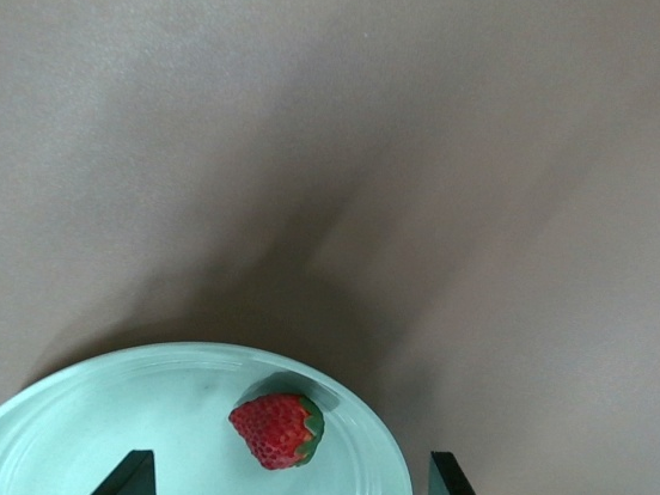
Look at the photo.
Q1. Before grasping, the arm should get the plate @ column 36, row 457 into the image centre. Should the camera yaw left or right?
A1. Left.

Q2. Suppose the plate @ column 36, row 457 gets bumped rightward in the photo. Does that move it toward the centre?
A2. Yes.

